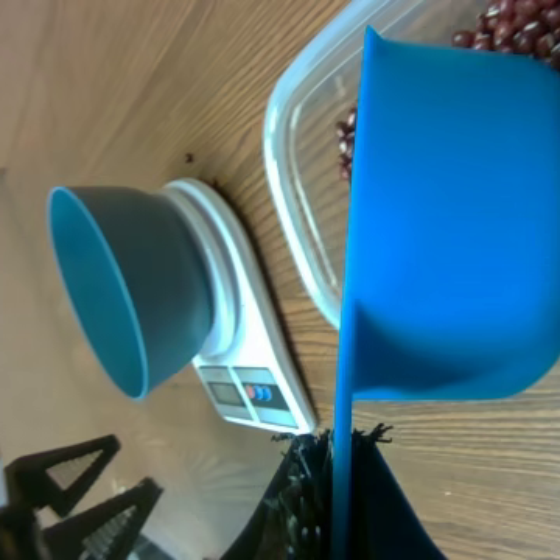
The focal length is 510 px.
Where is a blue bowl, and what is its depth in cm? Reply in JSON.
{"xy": [128, 257], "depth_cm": 31.5}
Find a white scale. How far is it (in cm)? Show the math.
Location: (243, 363)
Opposite edges: (176, 180), (267, 428)
Span in pixels = √((267 − 176)² + (428 − 180)²) = 264 px
True span ≈ 21.7 cm
Distance from the camera = focal length × true span ÷ span in pixels = 510 × 21.7 ÷ 264 = 41.9 cm
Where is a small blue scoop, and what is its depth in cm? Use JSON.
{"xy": [473, 207], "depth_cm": 10.1}
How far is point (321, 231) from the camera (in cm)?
22.2
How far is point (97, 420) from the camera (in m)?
1.044
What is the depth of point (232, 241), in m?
0.364
